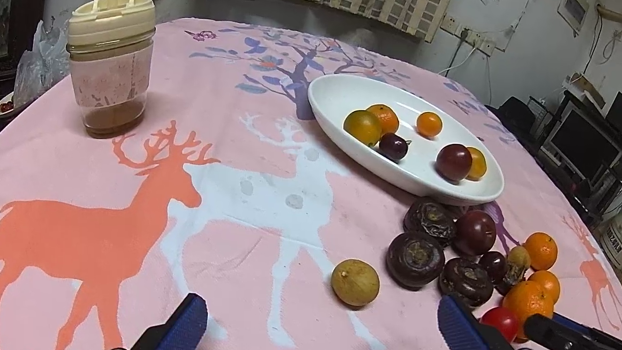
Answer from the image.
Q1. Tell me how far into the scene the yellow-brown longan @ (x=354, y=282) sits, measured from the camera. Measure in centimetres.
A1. 14.9cm

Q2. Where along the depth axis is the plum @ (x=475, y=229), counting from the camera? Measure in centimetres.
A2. 20.6cm

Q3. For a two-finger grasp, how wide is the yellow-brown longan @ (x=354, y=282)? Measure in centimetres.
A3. 2.8cm

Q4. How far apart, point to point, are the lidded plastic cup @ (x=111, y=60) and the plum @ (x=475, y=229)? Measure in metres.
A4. 0.317m

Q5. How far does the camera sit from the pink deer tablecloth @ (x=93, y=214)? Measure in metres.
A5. 0.142m

